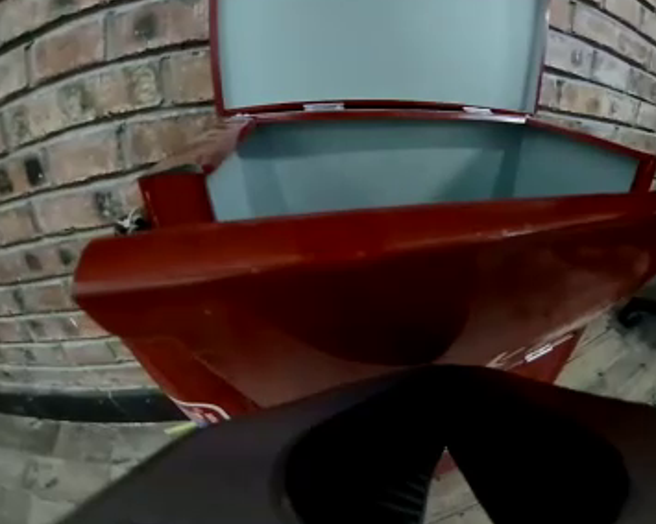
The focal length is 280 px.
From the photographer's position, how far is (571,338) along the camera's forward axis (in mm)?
224

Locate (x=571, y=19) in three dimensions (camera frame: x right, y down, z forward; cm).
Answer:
(29.5, -33.5, 19.1)

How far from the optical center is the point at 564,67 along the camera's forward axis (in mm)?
233

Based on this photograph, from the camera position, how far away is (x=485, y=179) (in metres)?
0.302

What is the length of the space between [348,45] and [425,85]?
8.9 centimetres

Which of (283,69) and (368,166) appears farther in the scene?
(368,166)

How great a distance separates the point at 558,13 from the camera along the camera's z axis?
0.192 metres

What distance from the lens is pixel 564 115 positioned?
274 mm

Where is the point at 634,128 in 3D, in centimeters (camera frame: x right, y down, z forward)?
(55.7, -25.7, 27.3)

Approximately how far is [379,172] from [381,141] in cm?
3.5

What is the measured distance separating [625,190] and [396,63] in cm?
25.4

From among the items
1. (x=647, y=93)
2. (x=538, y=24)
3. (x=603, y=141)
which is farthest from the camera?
(x=647, y=93)

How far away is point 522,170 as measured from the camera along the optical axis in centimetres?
28.4

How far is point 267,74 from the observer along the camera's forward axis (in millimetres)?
235

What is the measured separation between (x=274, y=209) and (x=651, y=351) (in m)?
0.915

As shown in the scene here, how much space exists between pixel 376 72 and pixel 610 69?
40.2cm

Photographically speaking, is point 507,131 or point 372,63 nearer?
point 372,63

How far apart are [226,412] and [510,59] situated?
0.505 m

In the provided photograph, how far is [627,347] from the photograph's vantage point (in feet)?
1.399

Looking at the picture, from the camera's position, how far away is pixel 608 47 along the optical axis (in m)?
0.201

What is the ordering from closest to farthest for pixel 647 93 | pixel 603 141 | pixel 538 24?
pixel 603 141 → pixel 538 24 → pixel 647 93

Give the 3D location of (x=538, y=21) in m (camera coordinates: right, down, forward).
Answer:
(0.231, -0.304, 0.199)
